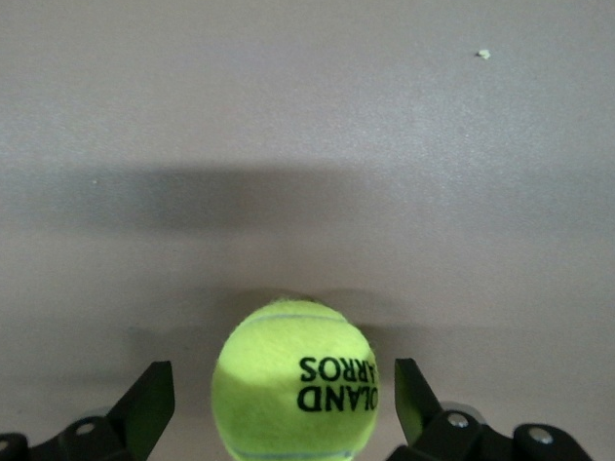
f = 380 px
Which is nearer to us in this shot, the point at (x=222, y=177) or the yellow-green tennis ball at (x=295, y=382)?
the yellow-green tennis ball at (x=295, y=382)
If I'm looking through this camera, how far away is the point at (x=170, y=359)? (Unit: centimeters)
18.5 centimeters
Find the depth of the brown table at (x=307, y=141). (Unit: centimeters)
16.5 centimeters
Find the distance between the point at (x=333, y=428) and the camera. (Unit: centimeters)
12.4 centimeters
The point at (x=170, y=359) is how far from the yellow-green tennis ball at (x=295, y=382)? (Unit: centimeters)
8.9 centimeters
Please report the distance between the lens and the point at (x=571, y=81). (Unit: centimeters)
15.7 centimeters
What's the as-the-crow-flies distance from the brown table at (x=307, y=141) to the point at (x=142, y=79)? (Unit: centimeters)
7.7 centimeters
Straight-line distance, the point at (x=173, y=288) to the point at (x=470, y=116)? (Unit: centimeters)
15.4 centimeters
